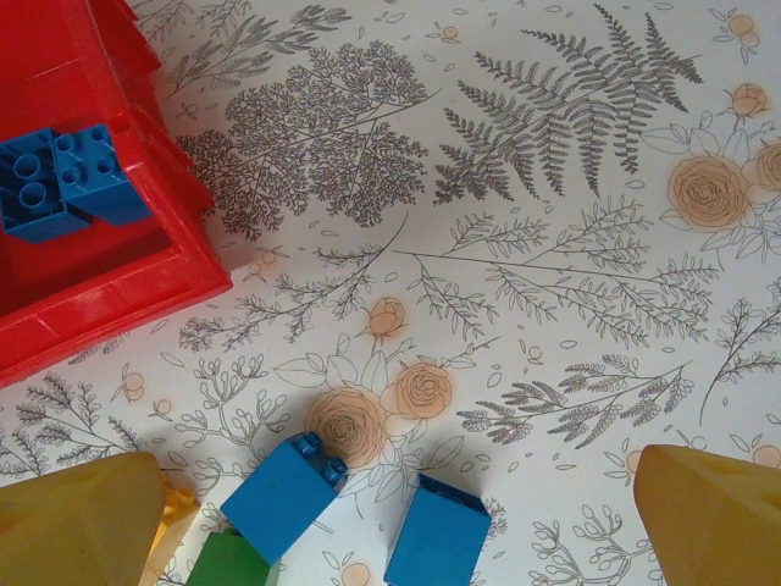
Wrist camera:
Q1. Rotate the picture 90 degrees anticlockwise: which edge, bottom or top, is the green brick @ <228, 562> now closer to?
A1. bottom

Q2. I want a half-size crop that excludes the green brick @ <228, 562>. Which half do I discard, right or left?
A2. left

